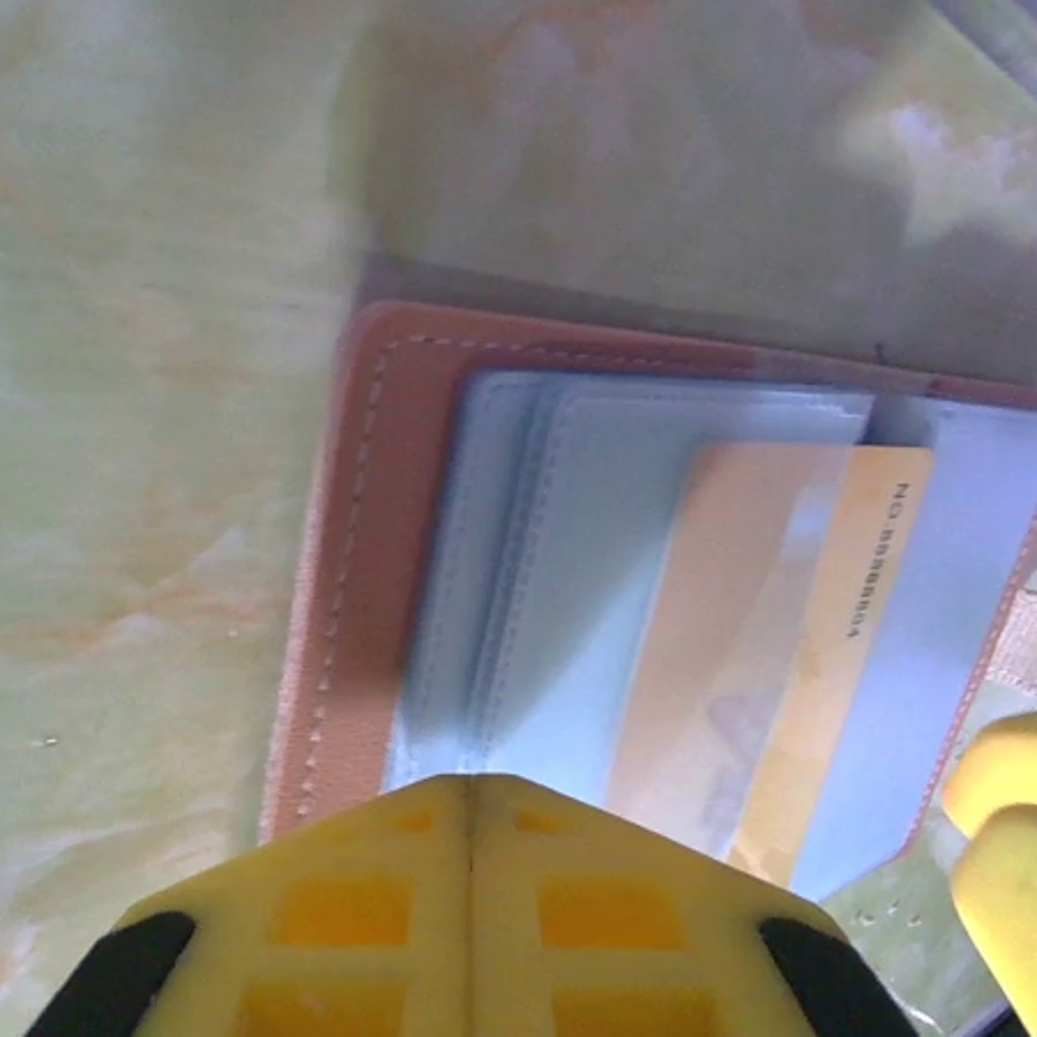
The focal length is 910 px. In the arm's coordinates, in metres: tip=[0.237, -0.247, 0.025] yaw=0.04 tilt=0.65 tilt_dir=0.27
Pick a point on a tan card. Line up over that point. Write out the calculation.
Tan card: at (883, 494)
Going straight down, the gripper lands at: (443, 741)
Offset right in the picture: about 0.082 m
Offset up in the picture: about 0.011 m
Picture right, in the arm's axes = (cos(yaw), sin(yaw)) = (cos(0.04), sin(0.04)) = (0.999, 0.040)
Picture up, in the arm's axes = (-sin(yaw), cos(yaw)) = (-0.040, 0.999)
Move = offset right * picture right + offset up * picture up = 0.082 * (0.999, 0.040) + 0.011 * (-0.040, 0.999) = (0.081, 0.014) m
Target = tip + move = (0.237, -0.247) + (0.081, 0.014) = (0.318, -0.233) m
Length of the move = sqrt(0.081^2 + 0.014^2) = 0.082 m
Already lined up (within 0.02 m)? 0.082 >= 0.02, so no
